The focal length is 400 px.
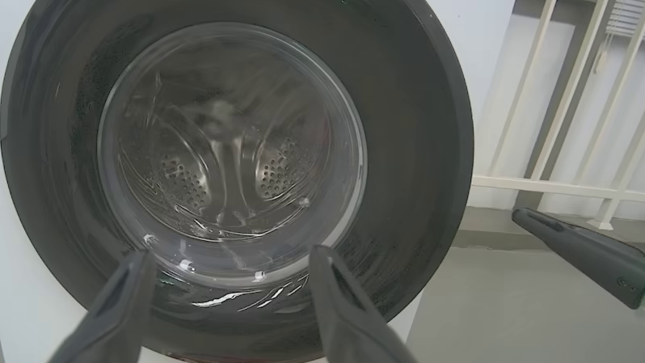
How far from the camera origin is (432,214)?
17.06 inches

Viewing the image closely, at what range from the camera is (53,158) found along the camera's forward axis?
0.393 meters

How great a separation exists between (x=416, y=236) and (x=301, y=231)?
15.7 centimetres

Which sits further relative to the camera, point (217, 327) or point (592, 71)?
point (592, 71)

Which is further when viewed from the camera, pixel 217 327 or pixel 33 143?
pixel 217 327

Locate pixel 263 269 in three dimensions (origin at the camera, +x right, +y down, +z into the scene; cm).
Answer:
(-7.8, 12.2, 52.6)

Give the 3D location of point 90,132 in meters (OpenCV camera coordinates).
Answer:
(-0.262, -0.058, 0.416)

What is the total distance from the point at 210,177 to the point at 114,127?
13.6 centimetres

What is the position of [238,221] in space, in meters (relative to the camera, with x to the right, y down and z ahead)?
(-0.113, 0.056, 0.533)

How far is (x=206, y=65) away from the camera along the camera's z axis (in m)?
0.445

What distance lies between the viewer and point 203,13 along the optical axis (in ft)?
1.305

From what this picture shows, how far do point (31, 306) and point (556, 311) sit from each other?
4.383 ft

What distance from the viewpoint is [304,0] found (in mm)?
402

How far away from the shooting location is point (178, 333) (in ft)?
1.576

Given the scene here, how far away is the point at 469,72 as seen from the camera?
1.657 feet

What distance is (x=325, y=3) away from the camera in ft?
1.327

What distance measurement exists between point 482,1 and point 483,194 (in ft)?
4.896

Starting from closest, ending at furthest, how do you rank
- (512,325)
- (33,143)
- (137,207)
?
1. (33,143)
2. (137,207)
3. (512,325)

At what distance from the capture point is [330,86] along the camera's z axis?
463mm

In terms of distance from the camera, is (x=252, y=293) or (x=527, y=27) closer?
(x=252, y=293)

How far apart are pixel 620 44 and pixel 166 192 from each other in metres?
1.829

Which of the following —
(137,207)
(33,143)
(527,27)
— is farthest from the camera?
(527,27)

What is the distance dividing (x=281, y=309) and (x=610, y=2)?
1707 millimetres
